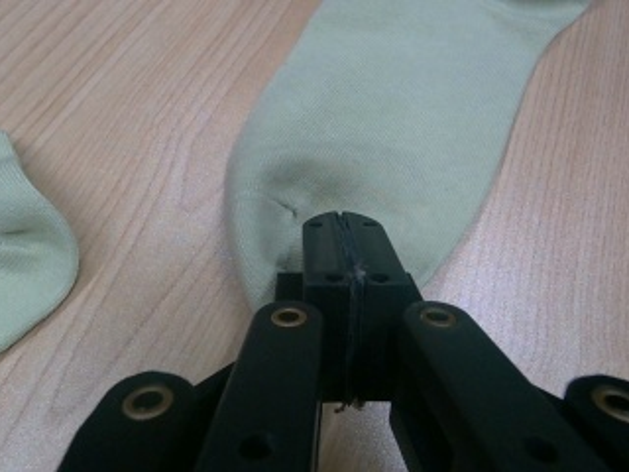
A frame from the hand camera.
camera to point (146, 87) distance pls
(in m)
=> Approximately 0.140 metres.
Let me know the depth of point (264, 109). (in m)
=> That's 0.137 metres.
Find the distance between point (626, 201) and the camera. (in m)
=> Depth: 0.129 metres.
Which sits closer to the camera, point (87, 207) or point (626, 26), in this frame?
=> That would be point (87, 207).
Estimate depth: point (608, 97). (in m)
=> Roughly 0.147 metres from the viewpoint.
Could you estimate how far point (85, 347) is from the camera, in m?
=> Maybe 0.102 metres.
